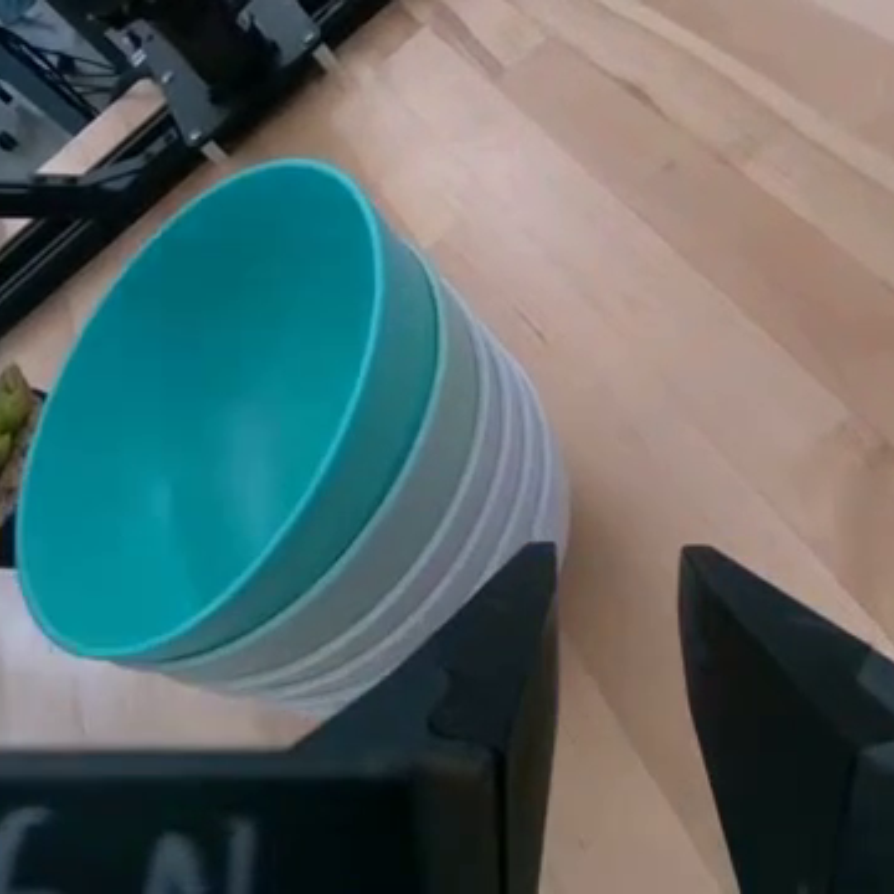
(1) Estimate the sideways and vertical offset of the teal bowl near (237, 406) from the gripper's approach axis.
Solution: 11.9 centimeters to the left, 2.8 centimeters down.
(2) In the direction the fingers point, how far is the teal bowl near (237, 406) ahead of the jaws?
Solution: About 16.4 centimeters.
